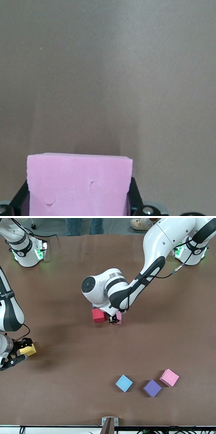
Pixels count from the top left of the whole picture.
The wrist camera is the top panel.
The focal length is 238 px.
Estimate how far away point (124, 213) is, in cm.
13.4
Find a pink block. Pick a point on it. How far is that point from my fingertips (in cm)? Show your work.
Where the fingertips would meet: at (80, 197), depth ≈ 16.4 cm
Pink block: at (78, 195), depth ≈ 13.4 cm
Forward = object depth - fingertip depth = 13.4 - 16.4 = -3.0 cm
Right of the fingertips ≈ 0.1 cm
Down from the fingertips ≈ -1.3 cm
Total distance = sqrt(forward^2 + right^2 + down^2) = sqrt((-3.0)^2 + 0.1^2 + (-1.3)^2) = 3.3 cm
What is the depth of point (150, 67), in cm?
22.1
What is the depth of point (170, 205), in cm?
19.8
